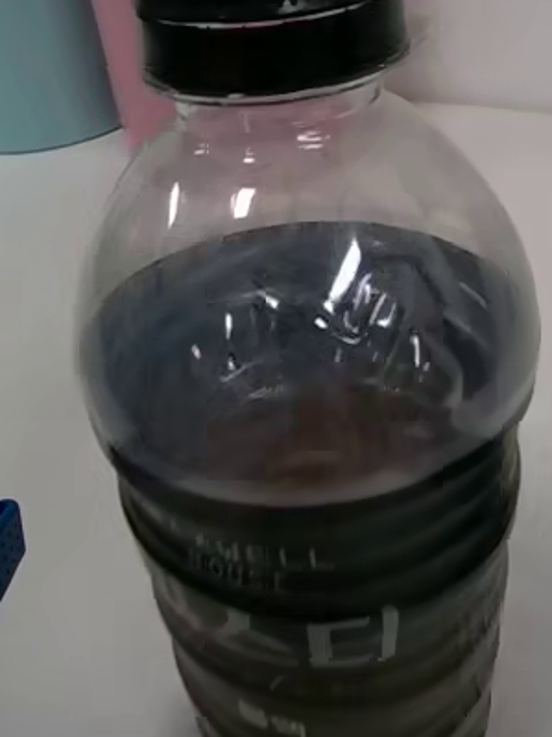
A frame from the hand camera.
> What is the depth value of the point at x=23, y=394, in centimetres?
29.0 centimetres
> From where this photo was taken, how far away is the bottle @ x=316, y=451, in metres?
0.088 metres
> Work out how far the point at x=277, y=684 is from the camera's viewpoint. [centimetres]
11.7 centimetres
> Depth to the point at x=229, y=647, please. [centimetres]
11.3 centimetres
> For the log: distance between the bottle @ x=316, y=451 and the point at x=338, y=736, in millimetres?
65 millimetres
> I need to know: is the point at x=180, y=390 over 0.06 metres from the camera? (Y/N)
Y
